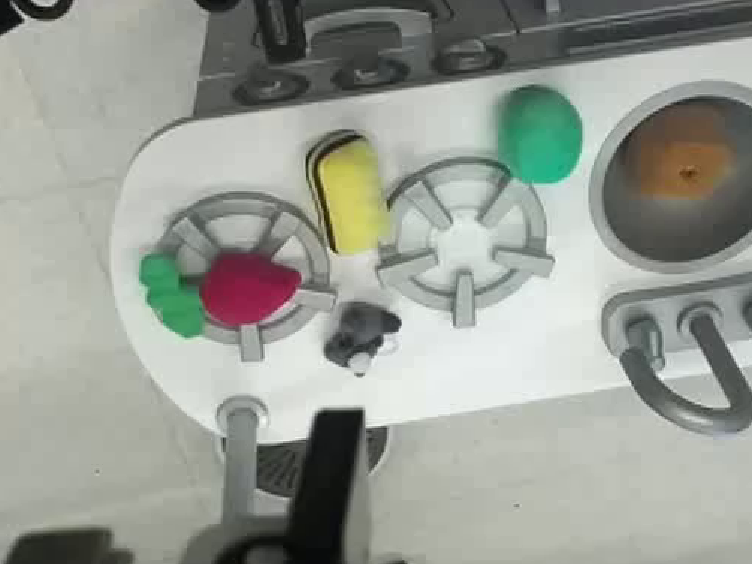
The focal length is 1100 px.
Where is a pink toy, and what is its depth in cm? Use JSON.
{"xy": [251, 284], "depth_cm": 81.8}
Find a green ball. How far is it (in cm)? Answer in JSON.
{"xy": [537, 112], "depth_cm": 78.6}
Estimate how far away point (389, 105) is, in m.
0.79
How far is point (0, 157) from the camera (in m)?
1.27
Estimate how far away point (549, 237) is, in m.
0.88
